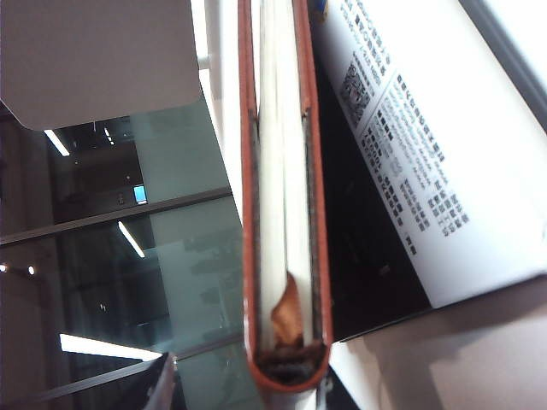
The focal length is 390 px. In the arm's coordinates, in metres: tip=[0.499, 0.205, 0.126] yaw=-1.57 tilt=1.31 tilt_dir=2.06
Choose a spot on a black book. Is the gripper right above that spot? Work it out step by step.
Black book: at (376, 257)
Going straight down, the gripper lands at: (467, 291)
Gap right in the picture ≈ -0.029 m
Gap up in the picture ≈ -0.040 m (as if seen from straight overhead; perspective puts the point's pixel above the landing spot)
Picture right, in the arm's axes = (cos(yaw), sin(yaw)) = (cos(-1.57), sin(-1.57)) = (0.001, -1.000)
Picture up, in the arm's axes = (-sin(yaw), cos(yaw)) = (1.000, 0.001)
Move = gap right * picture right + gap up * picture up = -0.029 * (0.001, -1.000) + (-0.040) * (1.000, 0.001) = (-0.040, 0.029) m
Goal = tip + move = (0.499, 0.205) + (-0.040, 0.029) = (0.459, 0.234) m
Distance to move = sqrt((-0.040)^2 + 0.029^2) = 0.049 m
Lined up (within 0.02 m)? 0.049 >= 0.02, so no
